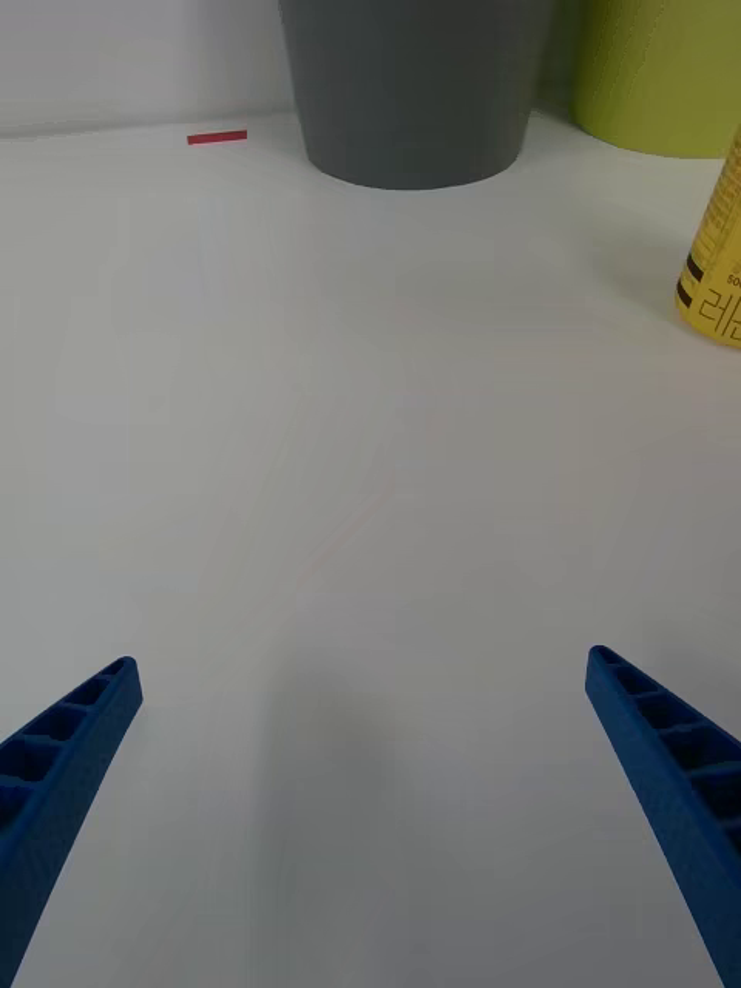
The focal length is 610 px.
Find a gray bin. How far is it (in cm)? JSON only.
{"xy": [382, 94], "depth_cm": 34.9}
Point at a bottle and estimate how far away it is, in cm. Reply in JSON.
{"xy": [709, 289], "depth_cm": 26.5}
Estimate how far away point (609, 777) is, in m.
0.159
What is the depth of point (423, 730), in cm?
16.8
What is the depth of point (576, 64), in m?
0.443
